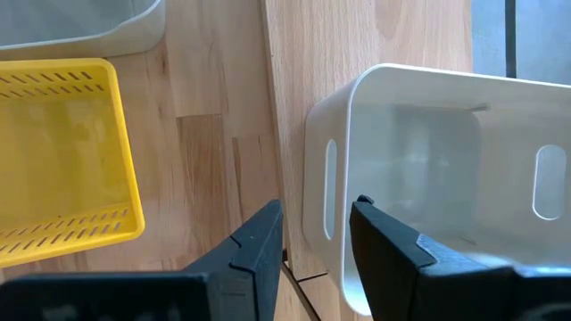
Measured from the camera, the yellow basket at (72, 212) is 22.0 cm away.
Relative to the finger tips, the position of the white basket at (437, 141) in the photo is higher.
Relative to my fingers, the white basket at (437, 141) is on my right.
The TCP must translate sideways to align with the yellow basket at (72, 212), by 17.7 cm to the left.
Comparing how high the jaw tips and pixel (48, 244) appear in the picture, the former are higher.
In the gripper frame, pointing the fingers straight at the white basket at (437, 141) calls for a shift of 13.1 cm to the right and 2.4 cm down.
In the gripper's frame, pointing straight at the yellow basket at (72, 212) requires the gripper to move down.
